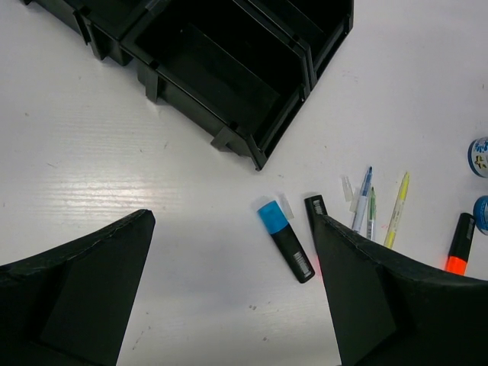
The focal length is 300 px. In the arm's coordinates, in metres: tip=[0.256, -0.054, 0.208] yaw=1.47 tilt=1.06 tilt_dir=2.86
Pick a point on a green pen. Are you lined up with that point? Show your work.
Green pen: at (371, 202)
Going straight down, the gripper lands at: (186, 225)
Error right in the picture ≈ 0.250 m
Error up in the picture ≈ 0.034 m
Picture right, in the arm's axes = (cos(yaw), sin(yaw)) = (cos(1.47), sin(1.47)) = (0.101, 0.995)
Picture up, in the arm's axes = (-sin(yaw), cos(yaw)) = (-0.995, 0.101)
Move = error right × picture right + error up × picture up = 0.250 × (0.101, 0.995) + 0.034 × (-0.995, 0.101) = (-0.009, 0.252) m
Goal = tip + move = (0.256, -0.054) + (-0.009, 0.252) = (0.247, 0.198) m
Distance to move = √((-0.009)² + 0.252²) = 0.252 m
Lined up (within 0.02 m)? 0.252 ≥ 0.02, so no
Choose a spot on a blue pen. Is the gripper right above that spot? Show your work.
Blue pen: at (367, 184)
Going straight down, the gripper lands at: (186, 225)
Error right in the picture ≈ 0.242 m
Error up in the picture ≈ 0.059 m
Picture right, in the arm's axes = (cos(yaw), sin(yaw)) = (cos(1.47), sin(1.47)) = (0.101, 0.995)
Picture up, in the arm's axes = (-sin(yaw), cos(yaw)) = (-0.995, 0.101)
Move = error right × picture right + error up × picture up = 0.242 × (0.101, 0.995) + 0.059 × (-0.995, 0.101) = (-0.034, 0.247) m
Goal = tip + move = (0.256, -0.054) + (-0.034, 0.247) = (0.222, 0.193) m
Distance to move = √((-0.034)² + 0.247²) = 0.249 m
Lined up (within 0.02 m)? 0.249 ≥ 0.02, so no
